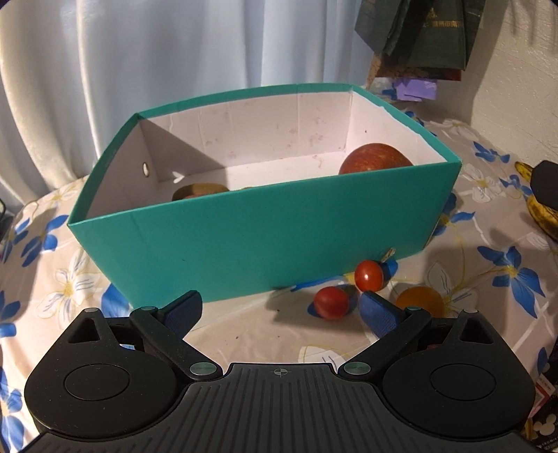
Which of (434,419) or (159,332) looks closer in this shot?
(434,419)

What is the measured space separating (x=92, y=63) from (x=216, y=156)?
26.4 centimetres

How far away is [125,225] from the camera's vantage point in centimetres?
13.2

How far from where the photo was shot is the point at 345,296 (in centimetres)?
18.9

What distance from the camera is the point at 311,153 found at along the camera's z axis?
36.3cm

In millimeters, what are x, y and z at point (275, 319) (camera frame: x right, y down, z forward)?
(-3, 70, 197)

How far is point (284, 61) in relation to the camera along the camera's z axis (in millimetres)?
453

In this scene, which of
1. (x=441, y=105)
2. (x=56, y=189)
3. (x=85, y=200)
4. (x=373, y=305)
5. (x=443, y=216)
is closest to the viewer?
(x=373, y=305)

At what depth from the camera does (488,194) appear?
0.985ft

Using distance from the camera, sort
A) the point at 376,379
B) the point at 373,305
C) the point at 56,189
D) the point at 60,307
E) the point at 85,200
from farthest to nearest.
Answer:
the point at 56,189, the point at 60,307, the point at 85,200, the point at 373,305, the point at 376,379

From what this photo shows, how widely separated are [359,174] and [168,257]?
0.129 metres

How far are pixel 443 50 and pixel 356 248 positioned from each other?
378mm

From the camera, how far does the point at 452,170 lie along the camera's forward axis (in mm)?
161

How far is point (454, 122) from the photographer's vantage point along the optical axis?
471 mm

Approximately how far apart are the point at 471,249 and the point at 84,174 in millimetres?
607

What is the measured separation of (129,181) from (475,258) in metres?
0.381

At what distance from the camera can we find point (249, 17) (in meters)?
0.362

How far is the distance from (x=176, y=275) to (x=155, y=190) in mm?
192

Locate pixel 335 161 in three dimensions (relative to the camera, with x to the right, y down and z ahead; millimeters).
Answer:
(79, -96, 350)

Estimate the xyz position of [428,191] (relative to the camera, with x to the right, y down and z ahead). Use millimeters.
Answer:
(110, -29, 169)

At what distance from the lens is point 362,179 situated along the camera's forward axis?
146mm

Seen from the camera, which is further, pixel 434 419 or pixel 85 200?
pixel 85 200

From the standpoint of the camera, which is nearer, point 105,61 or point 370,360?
point 370,360
